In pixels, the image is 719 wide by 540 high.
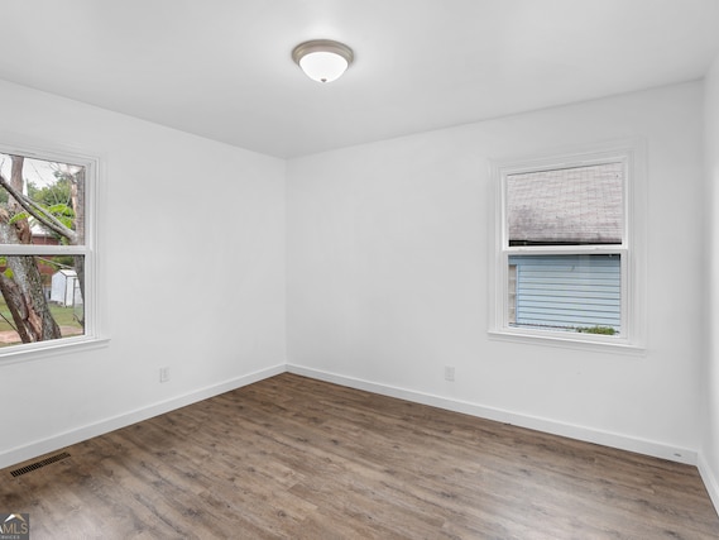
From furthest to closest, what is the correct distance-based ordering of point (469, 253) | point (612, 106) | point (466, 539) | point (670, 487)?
point (469, 253), point (612, 106), point (670, 487), point (466, 539)

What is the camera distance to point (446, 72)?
2.56 meters

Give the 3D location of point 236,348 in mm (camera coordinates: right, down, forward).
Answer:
(-1298, 828, 4235)

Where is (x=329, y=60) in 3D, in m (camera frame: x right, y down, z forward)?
(-0.17, -1.17, 2.24)

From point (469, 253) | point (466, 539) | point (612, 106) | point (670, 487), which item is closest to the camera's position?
point (466, 539)

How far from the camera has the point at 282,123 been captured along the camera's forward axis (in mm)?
3477

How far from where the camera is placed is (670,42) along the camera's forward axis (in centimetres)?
220

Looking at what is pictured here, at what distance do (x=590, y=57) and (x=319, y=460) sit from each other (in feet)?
9.97

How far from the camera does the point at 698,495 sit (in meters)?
2.36

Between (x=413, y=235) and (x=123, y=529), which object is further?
(x=413, y=235)

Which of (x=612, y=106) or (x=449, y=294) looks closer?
(x=612, y=106)

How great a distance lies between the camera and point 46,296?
2.94 meters

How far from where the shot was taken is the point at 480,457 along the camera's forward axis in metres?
2.80

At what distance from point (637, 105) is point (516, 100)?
2.63 ft

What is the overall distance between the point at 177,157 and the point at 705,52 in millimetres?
3852

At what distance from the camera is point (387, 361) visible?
4036 mm

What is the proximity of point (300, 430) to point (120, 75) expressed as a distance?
111 inches

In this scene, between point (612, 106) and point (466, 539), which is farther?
point (612, 106)

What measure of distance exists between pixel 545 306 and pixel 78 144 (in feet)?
12.6

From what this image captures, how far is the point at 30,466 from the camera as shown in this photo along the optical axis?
8.59 ft

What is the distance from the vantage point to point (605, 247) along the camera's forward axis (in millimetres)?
3004

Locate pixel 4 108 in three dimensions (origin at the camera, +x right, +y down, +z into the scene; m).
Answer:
(-2.34, -1.06, 2.61)

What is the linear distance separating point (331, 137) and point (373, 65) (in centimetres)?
149
